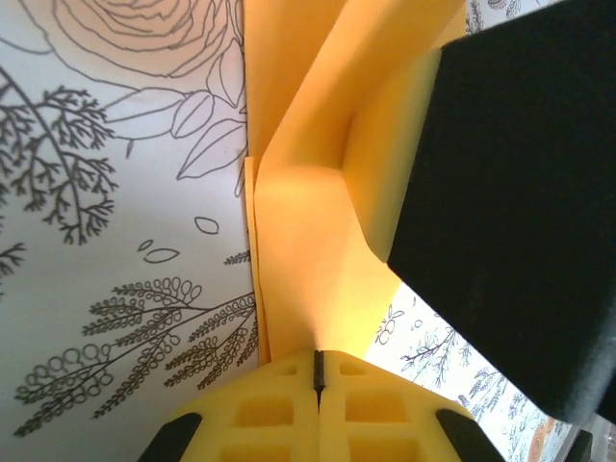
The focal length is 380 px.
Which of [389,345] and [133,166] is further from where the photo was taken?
[389,345]

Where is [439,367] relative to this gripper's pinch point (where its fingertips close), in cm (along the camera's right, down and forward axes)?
(5.0, 2.0, 5.6)

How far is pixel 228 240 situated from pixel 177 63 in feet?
0.112

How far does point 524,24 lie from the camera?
0.160ft

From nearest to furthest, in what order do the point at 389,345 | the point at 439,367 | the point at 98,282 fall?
the point at 98,282, the point at 389,345, the point at 439,367

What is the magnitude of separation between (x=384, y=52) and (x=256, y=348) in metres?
0.082

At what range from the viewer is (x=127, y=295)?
0.212 ft

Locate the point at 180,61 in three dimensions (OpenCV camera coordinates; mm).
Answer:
(-23, -30, 66)

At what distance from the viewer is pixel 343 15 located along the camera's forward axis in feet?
0.288

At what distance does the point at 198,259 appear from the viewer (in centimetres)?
7.3

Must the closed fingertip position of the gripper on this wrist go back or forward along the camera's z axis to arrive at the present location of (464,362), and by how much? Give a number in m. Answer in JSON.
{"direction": "forward", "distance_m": 0.073}

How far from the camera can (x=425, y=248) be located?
0.061 metres

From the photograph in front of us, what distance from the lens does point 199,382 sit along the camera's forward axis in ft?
0.250

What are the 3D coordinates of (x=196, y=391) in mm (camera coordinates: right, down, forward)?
(-23, 33, 76)

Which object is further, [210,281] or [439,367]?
[439,367]

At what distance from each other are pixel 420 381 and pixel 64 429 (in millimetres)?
117

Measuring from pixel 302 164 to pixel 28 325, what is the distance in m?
0.059

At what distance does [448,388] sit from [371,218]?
12.2 cm

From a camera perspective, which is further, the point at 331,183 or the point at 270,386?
the point at 331,183

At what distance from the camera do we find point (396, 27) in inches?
3.97

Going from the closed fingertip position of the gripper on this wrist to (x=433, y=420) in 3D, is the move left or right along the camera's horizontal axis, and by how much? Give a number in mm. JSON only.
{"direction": "right", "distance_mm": 18}

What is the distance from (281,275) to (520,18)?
0.064 meters

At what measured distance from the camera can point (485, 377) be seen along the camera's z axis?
0.187 m

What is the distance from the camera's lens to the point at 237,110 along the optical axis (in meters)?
0.075

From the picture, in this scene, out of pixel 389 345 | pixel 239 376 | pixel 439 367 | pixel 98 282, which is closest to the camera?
pixel 98 282

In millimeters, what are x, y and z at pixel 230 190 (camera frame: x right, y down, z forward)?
(-16, -8, 76)

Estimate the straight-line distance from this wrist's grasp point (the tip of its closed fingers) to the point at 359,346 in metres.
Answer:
0.021
